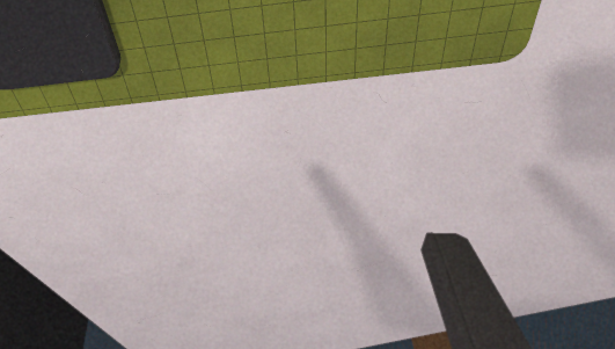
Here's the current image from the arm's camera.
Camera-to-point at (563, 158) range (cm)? 36.7
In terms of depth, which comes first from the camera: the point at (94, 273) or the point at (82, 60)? point at (82, 60)
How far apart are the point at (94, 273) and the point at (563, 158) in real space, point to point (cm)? 34.2
